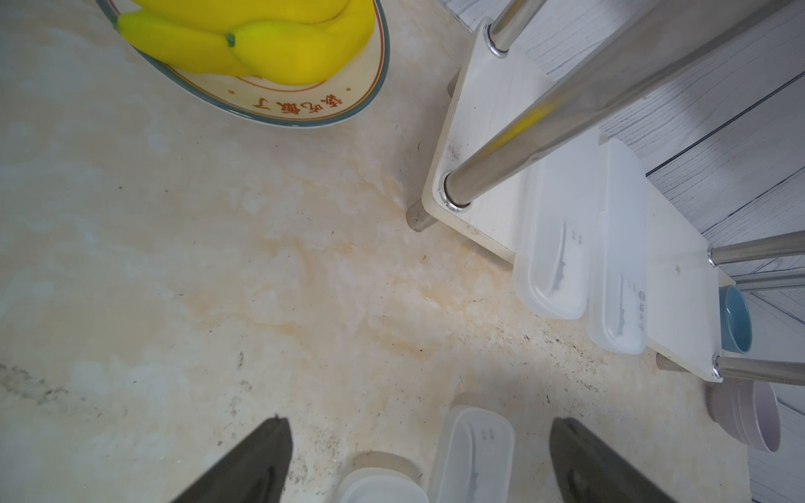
Operator: I need to line up with the banana at (216, 16). How far sideways?
Robot: 106 millimetres to the left.
Operator: In the camera's picture, would you move the gripper up or down to point at the banana at (216, 16)?
Robot: Up.
Operator: how far left right up down to get on the plate at (323, 103)
Robot: 72 millimetres to the left, 96 millimetres up.
Operator: Please report the distance between the lens and the plate at (323, 103).
Robot: 227 millimetres.
Operator: Tell me how much farther the gripper must advance to line up with the banana at (216, 16).
Robot: 132 millimetres.
